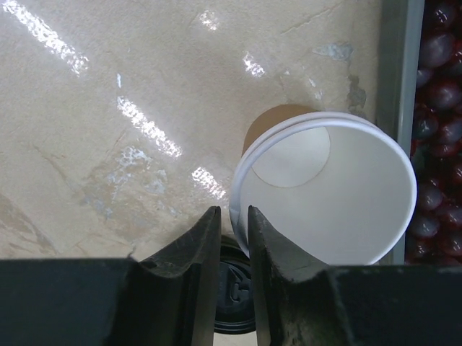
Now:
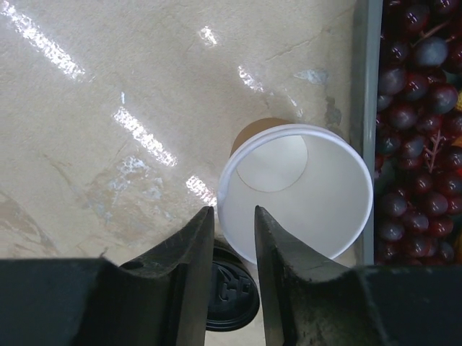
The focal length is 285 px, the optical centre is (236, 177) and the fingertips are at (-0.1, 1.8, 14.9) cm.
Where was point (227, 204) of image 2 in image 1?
[241, 200]
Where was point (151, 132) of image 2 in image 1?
[152, 119]
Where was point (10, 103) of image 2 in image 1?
out of view
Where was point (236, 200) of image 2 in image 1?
[251, 197]
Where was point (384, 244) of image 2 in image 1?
[415, 240]
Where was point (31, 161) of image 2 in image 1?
[21, 154]
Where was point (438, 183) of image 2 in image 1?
out of view
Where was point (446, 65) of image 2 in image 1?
out of view
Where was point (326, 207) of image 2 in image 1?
[354, 202]
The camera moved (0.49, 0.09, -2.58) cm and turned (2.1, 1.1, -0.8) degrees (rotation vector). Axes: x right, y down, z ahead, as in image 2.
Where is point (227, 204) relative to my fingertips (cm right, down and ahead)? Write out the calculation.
Match in image 1: (241, 200)
Lens distortion: small
With the camera's turn undone = (241, 200) rotated by (-2.1, -1.1, 0.8) degrees = (235, 211)
Parallax in x = 235 - 227 = 8 px, too small to triangulate
Estimated depth: about 16.9 cm
Right of the camera = (x - centre x) * depth / focal length = (227 - 236) * 16.9 / 285 = -0.5 cm
Down from the camera = (y - centre y) * depth / focal length = (204 - 177) * 16.9 / 285 = 1.6 cm
From the fingertips = (right, down, depth) - fingertips = (-0.5, 1.6, 16.9) - (-0.1, 1.8, 14.9) = (-0.4, -0.2, 2.0) cm
Between the fingers? maybe
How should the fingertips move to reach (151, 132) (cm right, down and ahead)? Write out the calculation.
Match in image 1: (152, 119)
Lens distortion: small
With the camera's turn undone = (152, 119) rotated by (-2.1, -1.1, 0.8) degrees = (147, 128)
Parallax in x = 147 - 151 = -4 px, too small to triangulate
Estimated depth: about 24.4 cm
Right of the camera = (x - centre x) * depth / focal length = (151 - 236) * 24.4 / 285 = -7.3 cm
Down from the camera = (y - centre y) * depth / focal length = (132 - 177) * 24.4 / 285 = -3.9 cm
From the fingertips = (right, down, depth) - fingertips = (-7.3, -3.9, 24.4) - (-0.1, 1.8, 14.9) = (-7.2, -5.7, 9.5) cm
Between the fingers? no
